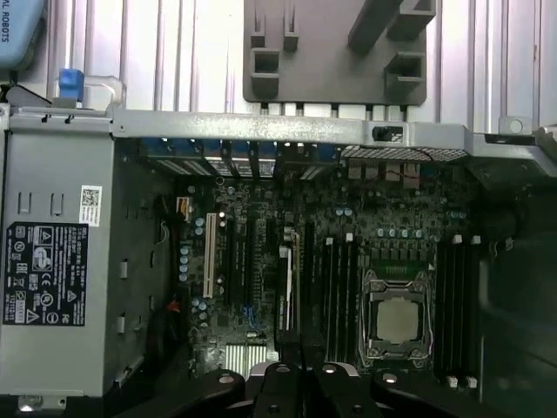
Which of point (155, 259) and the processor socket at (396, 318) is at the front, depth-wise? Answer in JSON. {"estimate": "point (155, 259)"}
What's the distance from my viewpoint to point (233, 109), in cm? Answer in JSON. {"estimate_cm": 38.5}
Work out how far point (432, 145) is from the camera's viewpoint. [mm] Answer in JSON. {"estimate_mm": 220}
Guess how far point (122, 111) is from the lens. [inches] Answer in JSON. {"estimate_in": 8.3}
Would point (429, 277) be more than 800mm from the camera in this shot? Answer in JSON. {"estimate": false}
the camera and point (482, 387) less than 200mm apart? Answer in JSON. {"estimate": false}
